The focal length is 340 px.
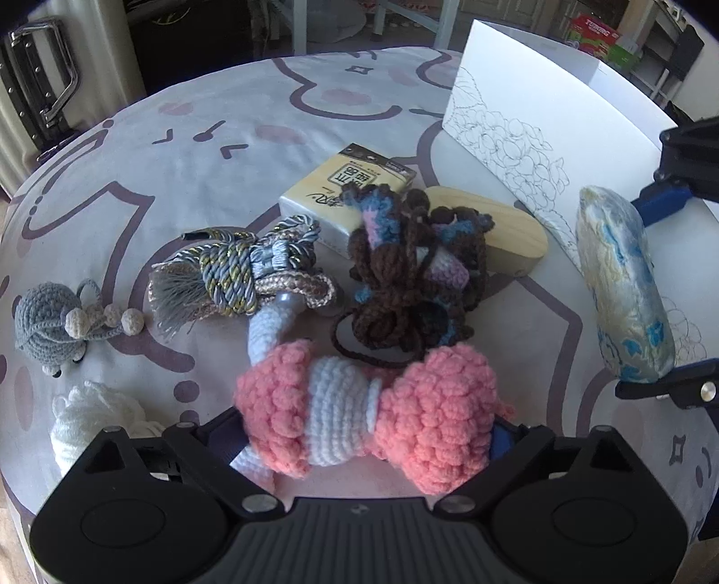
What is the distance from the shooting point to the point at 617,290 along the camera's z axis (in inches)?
3.36

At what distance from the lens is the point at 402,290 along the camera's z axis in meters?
0.135

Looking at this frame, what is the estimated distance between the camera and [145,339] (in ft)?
0.540

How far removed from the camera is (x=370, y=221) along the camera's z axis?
13.9cm

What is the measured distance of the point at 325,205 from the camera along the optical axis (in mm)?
178

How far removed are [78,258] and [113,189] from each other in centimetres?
7.1

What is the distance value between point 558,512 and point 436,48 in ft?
1.855

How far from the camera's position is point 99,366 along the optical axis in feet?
0.509

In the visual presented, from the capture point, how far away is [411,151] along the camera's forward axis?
0.246 m

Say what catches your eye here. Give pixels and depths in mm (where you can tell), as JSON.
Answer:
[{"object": "grey crochet mouse", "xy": [50, 324]}, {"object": "tissue pack", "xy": [317, 184], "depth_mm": 185}, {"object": "suitcase", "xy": [41, 90]}, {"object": "grey-gold tassel cord", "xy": [238, 270]}]

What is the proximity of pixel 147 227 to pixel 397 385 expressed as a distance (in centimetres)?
20.4

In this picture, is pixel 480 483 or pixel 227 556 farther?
pixel 480 483

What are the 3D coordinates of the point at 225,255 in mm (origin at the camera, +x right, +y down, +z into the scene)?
(-65, -35, 151)

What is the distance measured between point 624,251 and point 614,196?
0.026 m

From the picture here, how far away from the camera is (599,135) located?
141 millimetres

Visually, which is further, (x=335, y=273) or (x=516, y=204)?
(x=516, y=204)

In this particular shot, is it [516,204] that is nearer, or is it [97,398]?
[97,398]

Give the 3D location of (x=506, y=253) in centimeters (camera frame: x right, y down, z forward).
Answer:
(8.8, -4.5, 18.4)
